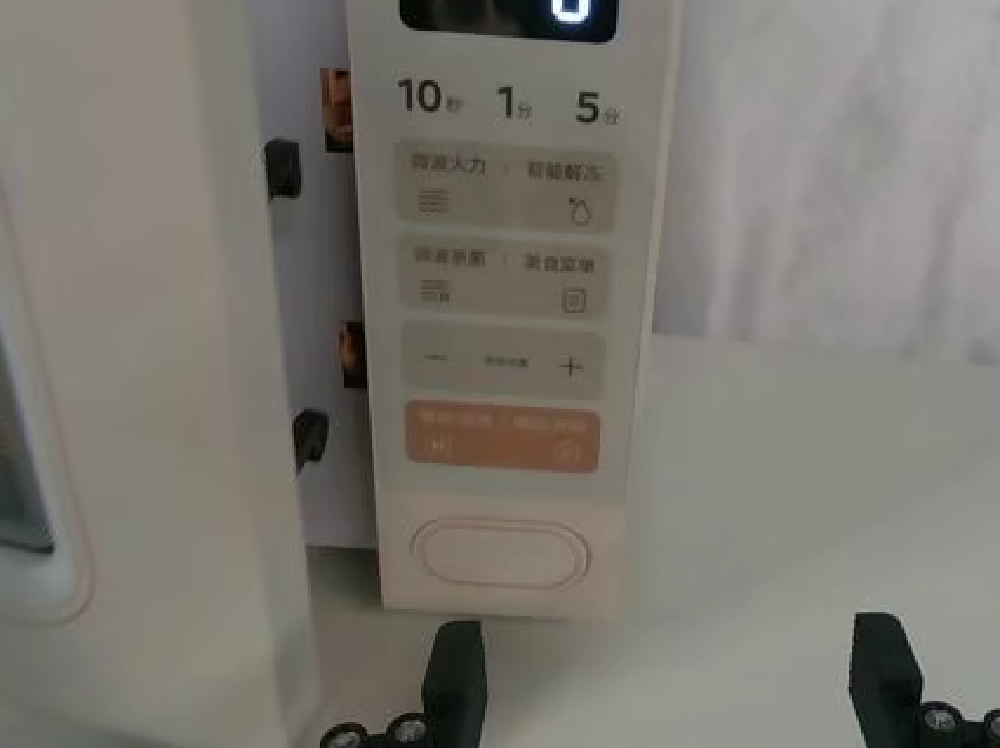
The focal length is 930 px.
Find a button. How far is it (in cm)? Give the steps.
Position in the image: (497, 556)
Endpoints: (412, 549), (588, 558)
Size in the image = sqrt((588 - 412)^2 + (558 - 549)^2) = 176 px
Actual size ≈ 6.5 cm
Depth = focal length * actual size / size in the image = 930 * 6.5 / 176 = 34.3 cm
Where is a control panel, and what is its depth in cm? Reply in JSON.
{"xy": [504, 217], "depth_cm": 27.7}
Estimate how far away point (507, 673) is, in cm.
34.3
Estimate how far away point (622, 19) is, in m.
0.249
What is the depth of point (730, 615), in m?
0.377
